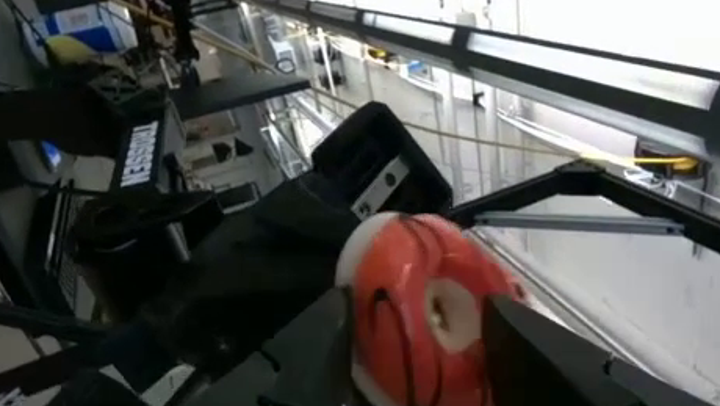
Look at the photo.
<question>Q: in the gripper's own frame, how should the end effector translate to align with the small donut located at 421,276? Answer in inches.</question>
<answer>0.1 in left, 0.4 in up</answer>
